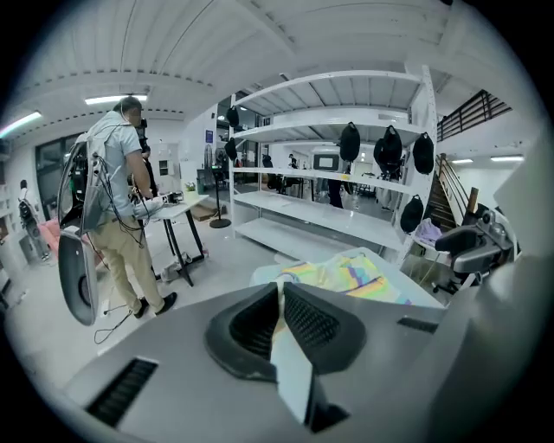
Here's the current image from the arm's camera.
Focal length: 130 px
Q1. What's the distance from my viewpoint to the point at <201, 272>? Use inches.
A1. The point at <201, 272> sits about 47.9 inches away.

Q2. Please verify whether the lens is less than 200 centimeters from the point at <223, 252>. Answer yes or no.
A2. yes

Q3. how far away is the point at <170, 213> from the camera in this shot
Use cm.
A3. I'd say 74.1 centimeters.

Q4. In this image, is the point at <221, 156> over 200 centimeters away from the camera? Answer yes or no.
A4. yes

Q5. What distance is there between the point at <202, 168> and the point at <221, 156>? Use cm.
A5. I'd say 96.0 centimeters.

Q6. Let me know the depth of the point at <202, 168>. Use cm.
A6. Roughly 381.9 centimeters.

